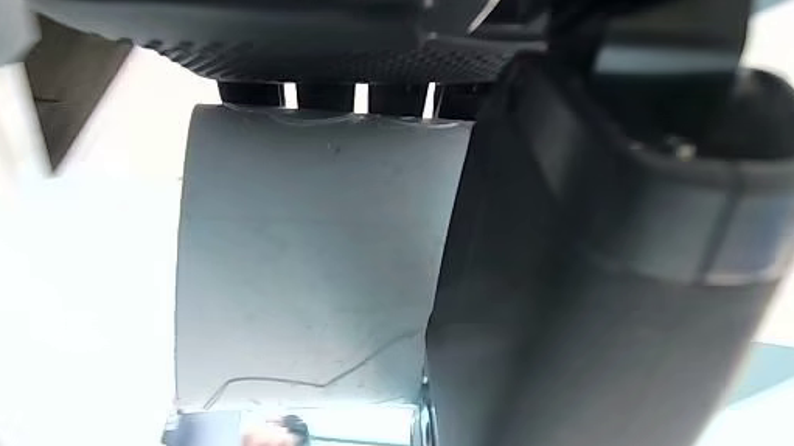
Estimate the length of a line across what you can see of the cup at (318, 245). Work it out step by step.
Physical span ≈ 6.4 cm
Opposite edges: (307, 404), (328, 115)
Span in pixels = √((328 − 307)² + (404 − 115)²) = 290 px
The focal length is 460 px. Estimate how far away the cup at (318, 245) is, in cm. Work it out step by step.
Distance = focal length × physical span / span in pixels = 460 × 6.4 / 290 = 10.2 cm
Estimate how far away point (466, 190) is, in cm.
7.0
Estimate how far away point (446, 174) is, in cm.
9.8
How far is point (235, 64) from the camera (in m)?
0.083
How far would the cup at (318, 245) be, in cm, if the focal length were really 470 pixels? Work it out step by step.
Distance = focal length × physical span / span in pixels = 470 × 6.4 / 290 = 10.4 cm
